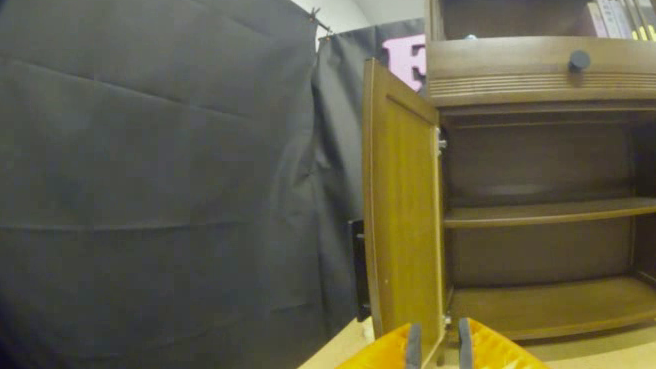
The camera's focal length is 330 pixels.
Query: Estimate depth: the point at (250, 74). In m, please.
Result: Roughly 1.332 meters.
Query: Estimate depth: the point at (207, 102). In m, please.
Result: Roughly 1.143 meters.
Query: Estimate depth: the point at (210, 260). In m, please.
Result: Roughly 1.086 meters.
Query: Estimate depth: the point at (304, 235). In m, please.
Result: Roughly 1.490 meters.
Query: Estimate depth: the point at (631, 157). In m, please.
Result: Roughly 0.683 meters.
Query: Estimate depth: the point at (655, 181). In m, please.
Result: Roughly 0.545 meters.
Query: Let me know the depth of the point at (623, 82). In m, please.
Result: Roughly 0.418 meters.
